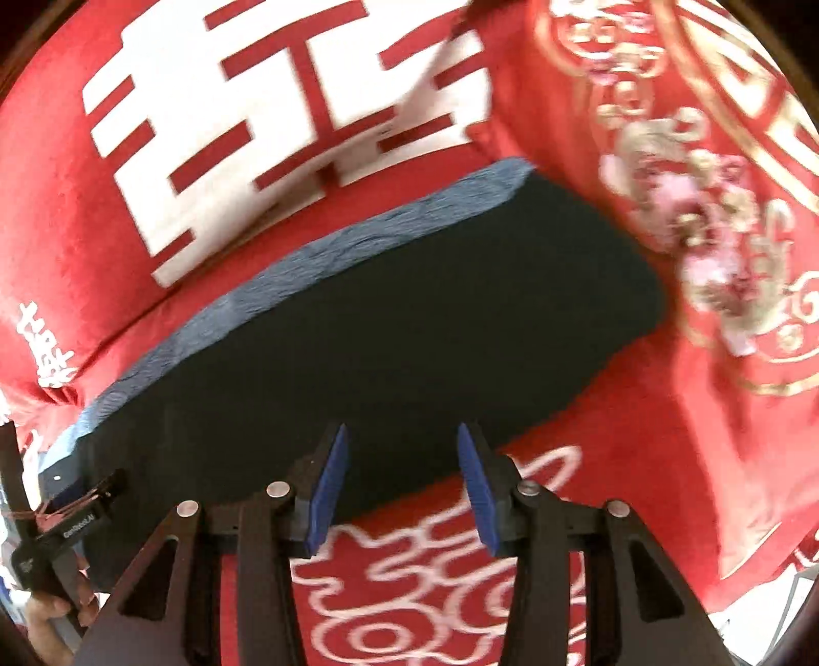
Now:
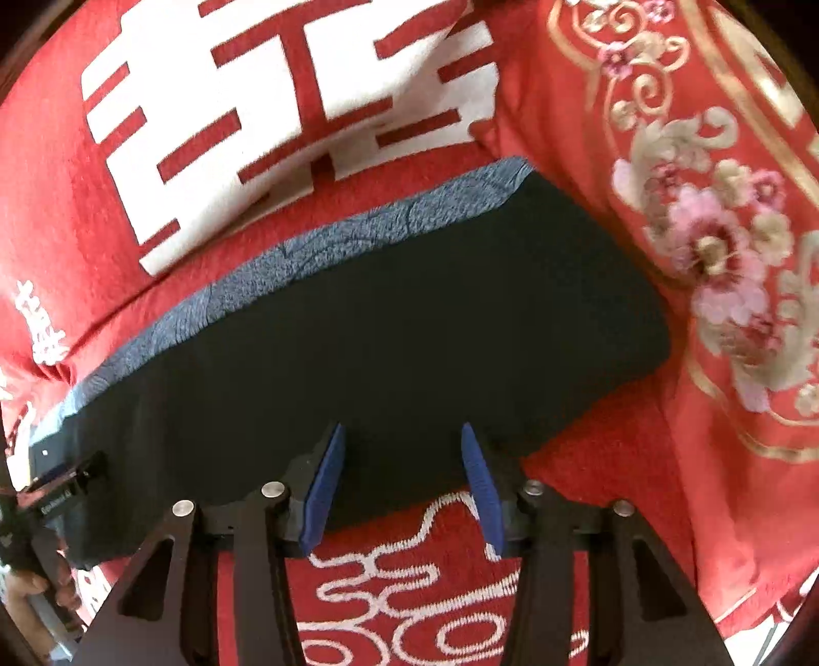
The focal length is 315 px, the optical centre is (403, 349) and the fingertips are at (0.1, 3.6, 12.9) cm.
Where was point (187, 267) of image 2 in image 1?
[203, 276]
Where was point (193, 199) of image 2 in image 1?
[207, 209]
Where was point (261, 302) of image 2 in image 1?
[291, 300]
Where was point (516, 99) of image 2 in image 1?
[508, 103]
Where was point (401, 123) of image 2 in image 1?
[401, 129]
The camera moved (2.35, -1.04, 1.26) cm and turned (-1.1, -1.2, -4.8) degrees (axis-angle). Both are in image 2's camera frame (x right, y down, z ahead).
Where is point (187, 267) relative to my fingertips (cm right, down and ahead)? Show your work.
In image 1: (203, 276)
Lens distortion: too large to triangulate
Depth ≈ 22.3 cm
Right of the camera ≈ -19.0 cm
Down from the camera ≈ -7.2 cm
Offset = (right, down, depth) - fingertips = (-19.0, -7.2, 22.3) - (0.1, 3.6, 12.9) = (-19.1, -10.8, 9.4) cm
Between the fingers? no
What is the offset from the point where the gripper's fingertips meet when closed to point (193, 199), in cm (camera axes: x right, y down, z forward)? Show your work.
In image 1: (207, 209)
Lens distortion: too large to triangulate
Depth ≈ 19.1 cm
Right of the camera ≈ -17.0 cm
Down from the camera ≈ -12.2 cm
Offset = (right, down, depth) - fingertips = (-17.0, -12.2, 19.1) - (0.1, 3.6, 12.9) = (-17.1, -15.8, 6.2) cm
Between the fingers? no
